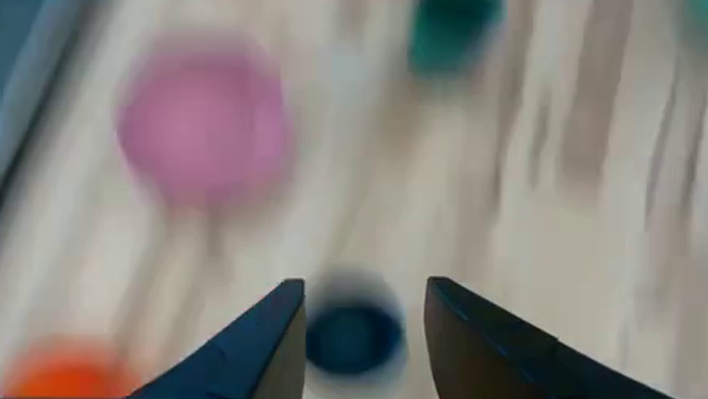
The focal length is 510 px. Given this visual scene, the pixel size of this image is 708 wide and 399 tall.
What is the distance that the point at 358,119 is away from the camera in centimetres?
51.9

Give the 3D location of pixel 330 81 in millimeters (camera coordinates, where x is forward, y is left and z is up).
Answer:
(530, 26, 121)

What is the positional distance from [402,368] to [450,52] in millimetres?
296

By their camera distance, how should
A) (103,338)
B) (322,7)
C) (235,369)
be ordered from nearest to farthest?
1. (235,369)
2. (103,338)
3. (322,7)

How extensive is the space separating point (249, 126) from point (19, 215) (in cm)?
23.9

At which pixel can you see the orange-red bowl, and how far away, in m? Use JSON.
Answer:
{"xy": [71, 371], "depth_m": 0.431}

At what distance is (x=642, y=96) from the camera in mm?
561

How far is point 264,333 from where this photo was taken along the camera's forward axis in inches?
2.98

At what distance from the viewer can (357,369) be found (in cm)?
37.9

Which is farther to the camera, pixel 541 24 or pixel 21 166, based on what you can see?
pixel 541 24

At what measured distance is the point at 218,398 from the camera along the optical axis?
0.057 metres

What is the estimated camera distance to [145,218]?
0.474 metres

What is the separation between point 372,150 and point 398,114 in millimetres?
47

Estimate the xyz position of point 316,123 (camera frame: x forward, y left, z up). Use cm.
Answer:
(51.5, 3.9, 7.6)

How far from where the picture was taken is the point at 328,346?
38.6 cm

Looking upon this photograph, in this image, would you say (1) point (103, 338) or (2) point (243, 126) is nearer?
(1) point (103, 338)

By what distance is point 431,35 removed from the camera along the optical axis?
488 millimetres

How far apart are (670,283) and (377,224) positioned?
28.4 centimetres
